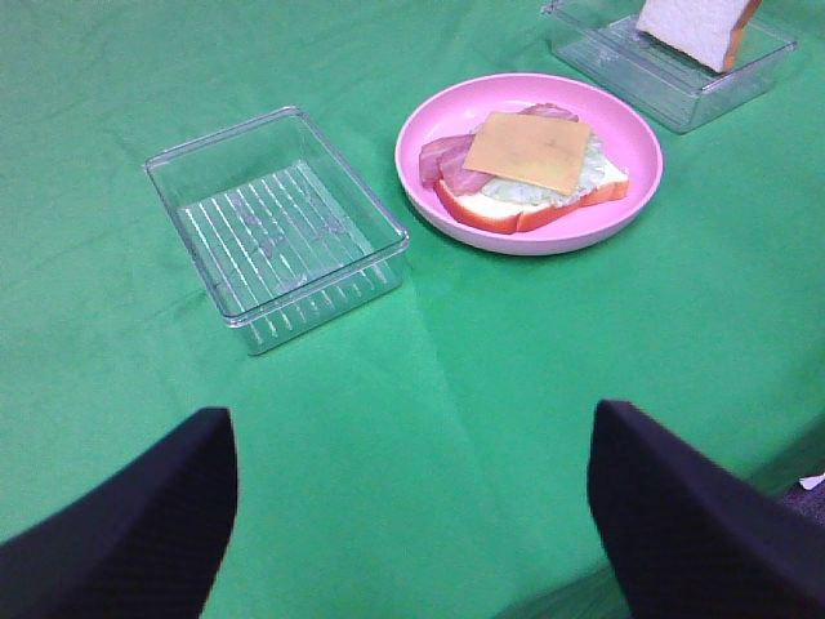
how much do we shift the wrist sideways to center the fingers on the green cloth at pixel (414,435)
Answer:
0.6 centimetres right
